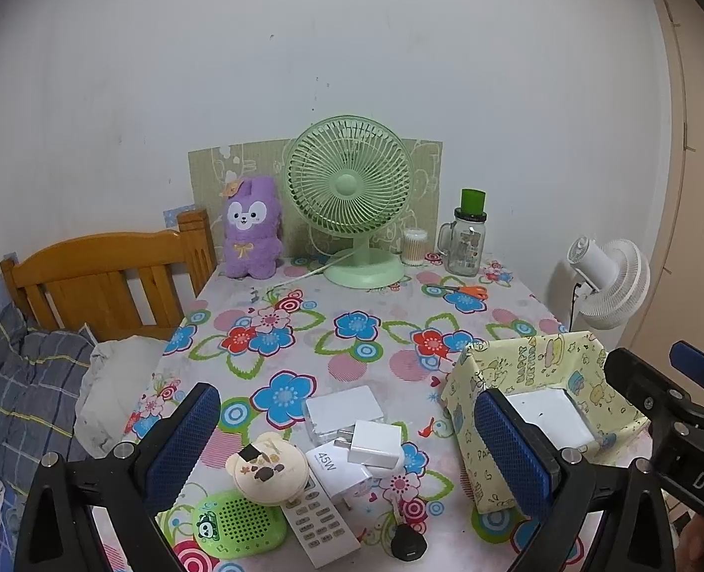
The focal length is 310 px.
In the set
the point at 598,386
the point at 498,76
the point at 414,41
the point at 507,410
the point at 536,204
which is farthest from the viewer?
the point at 536,204

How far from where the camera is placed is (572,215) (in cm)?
76.8

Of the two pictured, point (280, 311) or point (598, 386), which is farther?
point (280, 311)

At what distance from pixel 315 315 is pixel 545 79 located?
85.6 cm

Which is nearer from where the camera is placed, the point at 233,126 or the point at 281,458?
the point at 281,458

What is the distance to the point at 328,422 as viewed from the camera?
0.30m

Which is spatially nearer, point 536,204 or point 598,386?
point 598,386

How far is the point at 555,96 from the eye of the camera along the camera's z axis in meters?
0.59

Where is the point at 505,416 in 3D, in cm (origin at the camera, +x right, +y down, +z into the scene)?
(5.0, 4.2, 8.5)

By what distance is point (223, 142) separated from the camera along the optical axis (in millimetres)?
607

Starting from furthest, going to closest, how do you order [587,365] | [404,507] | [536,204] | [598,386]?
[536,204] → [587,365] → [598,386] → [404,507]

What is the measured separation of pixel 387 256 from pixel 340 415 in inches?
17.63

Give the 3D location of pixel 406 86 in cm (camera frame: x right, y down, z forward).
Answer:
(12.6, -45.7, 58.6)

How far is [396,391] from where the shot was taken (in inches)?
14.79

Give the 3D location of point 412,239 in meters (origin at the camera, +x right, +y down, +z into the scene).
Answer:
(0.137, -0.105, 0.681)

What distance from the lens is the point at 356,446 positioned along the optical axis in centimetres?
25.0

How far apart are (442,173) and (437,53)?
1.013ft

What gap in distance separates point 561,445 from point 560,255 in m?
0.77

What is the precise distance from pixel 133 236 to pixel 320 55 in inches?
24.73

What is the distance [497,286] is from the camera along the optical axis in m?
0.62

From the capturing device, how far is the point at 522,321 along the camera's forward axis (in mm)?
501

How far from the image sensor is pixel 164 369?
394 millimetres

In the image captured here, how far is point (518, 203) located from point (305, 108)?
60.7 cm
